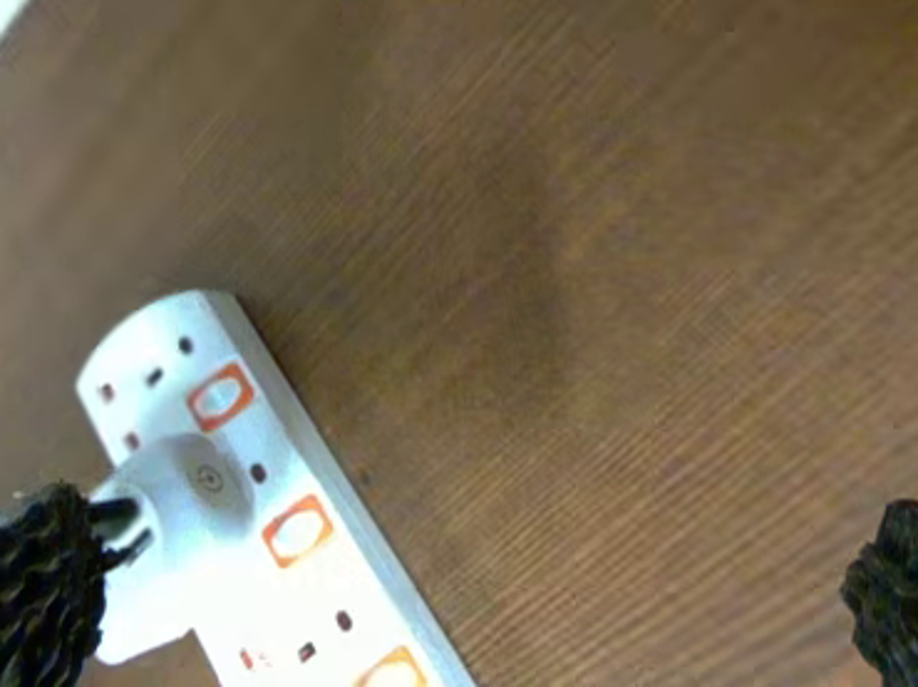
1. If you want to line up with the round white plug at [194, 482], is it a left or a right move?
left
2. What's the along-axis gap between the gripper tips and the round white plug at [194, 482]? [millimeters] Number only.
120
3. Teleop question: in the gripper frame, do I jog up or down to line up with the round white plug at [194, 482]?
down
